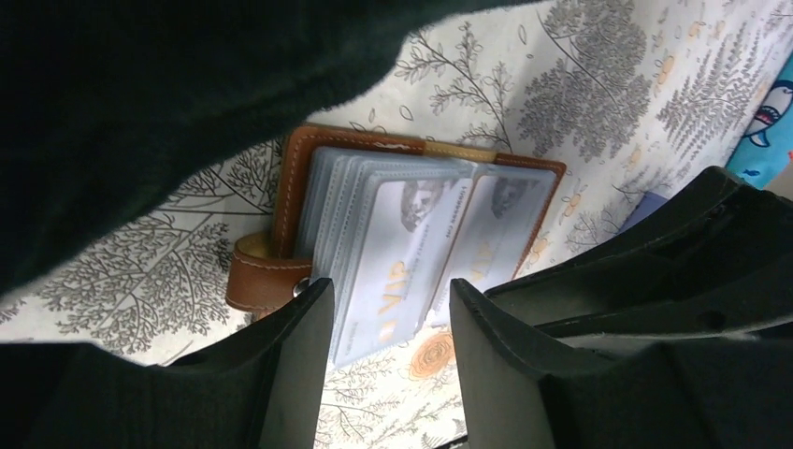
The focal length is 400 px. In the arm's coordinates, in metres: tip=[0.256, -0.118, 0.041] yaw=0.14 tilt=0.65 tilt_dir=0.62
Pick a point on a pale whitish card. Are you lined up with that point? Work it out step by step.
Pale whitish card: at (417, 210)
Spot straight below the gripper: (377, 264)
Error right in the image ≈ 0.019 m
Error up in the image ≈ 0.016 m
Image right, in the arm's axes = (cos(yaw), sin(yaw)) = (cos(0.14), sin(0.14)) = (0.990, 0.140)
Image up, in the arm's axes = (-sin(yaw), cos(yaw)) = (-0.140, 0.990)
Move = error right × image right + error up × image up = 0.019 × (0.990, 0.140) + 0.016 × (-0.140, 0.990) = (0.017, 0.018) m
Goal = tip + move = (0.256, -0.118) + (0.017, 0.018) = (0.273, -0.100) m
Length of the move = √(0.017² + 0.018²) = 0.025 m
Lined up (within 0.02 m)? 0.025 ≥ 0.02, so no
